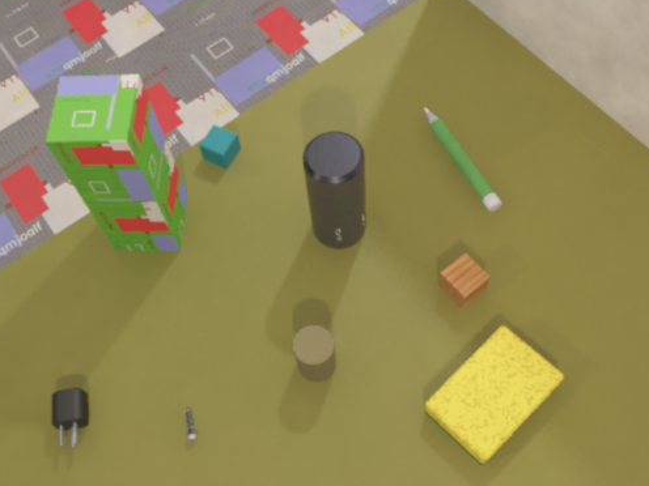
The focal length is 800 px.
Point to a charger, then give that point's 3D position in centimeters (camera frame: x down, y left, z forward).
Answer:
(70, 412), at (15.2, 22.7, 70.6)

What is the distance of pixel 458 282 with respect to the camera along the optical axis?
2.423 ft

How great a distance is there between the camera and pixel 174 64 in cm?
182.6

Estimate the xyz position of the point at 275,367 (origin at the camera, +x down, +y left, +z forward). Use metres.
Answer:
(0.115, 0.046, 0.744)

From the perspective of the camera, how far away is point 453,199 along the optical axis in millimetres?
812

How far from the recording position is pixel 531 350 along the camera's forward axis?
2.340 ft

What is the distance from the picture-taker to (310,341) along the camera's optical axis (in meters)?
0.698

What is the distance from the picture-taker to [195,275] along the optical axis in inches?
31.08

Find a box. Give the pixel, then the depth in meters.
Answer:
[119, 161], 0.648 meters

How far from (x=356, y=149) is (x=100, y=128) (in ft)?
0.704

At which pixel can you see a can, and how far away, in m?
(335,188), 0.684 m

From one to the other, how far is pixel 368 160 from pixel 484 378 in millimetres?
258

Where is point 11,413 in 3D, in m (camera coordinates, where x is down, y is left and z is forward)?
(0.160, 0.294, 0.736)

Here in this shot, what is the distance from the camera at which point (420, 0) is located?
92.8 cm

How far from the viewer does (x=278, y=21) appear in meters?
1.864

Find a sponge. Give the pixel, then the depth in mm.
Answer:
(492, 395), 698 mm
